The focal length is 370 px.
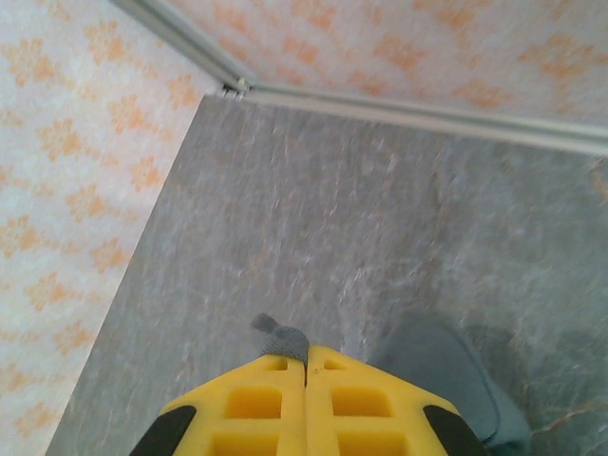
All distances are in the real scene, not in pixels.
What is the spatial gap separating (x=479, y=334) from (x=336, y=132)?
0.850 ft

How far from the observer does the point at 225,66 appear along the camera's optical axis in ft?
1.939

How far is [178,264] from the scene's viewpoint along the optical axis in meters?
0.535

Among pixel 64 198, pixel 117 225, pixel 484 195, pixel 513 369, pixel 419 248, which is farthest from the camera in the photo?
pixel 117 225

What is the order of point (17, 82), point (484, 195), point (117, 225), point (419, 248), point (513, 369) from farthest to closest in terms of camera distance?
point (117, 225)
point (17, 82)
point (419, 248)
point (484, 195)
point (513, 369)

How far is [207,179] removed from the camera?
1.797ft

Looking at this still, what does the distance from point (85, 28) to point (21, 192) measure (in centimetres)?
22.6

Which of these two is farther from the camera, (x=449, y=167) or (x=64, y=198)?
(x=64, y=198)

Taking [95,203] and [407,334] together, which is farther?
[95,203]

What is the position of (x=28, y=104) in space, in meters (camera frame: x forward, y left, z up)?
(0.454, 0.346, 0.149)

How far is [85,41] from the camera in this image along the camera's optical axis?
47.4 cm

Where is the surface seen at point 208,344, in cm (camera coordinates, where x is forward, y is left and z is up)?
(45.7, 12.3, -14.7)

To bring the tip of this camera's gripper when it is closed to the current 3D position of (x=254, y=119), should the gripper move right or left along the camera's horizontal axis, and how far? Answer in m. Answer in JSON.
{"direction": "left", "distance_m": 0.076}

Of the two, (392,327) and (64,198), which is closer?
(392,327)

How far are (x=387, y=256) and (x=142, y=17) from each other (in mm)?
454

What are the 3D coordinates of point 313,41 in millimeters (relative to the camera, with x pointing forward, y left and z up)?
(421, -7, 209)

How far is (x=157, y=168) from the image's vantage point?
0.598 meters

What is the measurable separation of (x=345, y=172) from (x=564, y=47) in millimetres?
215

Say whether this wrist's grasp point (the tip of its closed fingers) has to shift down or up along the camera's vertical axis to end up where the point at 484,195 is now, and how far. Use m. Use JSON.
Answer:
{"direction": "up", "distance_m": 0.061}

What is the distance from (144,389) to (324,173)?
38.1cm

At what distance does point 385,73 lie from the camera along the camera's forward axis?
41.7cm

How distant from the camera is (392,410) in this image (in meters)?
0.065

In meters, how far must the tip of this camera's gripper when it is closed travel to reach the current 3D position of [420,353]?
0.238

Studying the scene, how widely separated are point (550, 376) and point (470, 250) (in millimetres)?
106

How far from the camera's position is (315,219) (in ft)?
1.358

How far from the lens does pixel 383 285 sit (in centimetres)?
34.8

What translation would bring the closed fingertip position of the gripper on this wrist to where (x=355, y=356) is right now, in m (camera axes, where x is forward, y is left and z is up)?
(0.252, -0.044, -0.088)
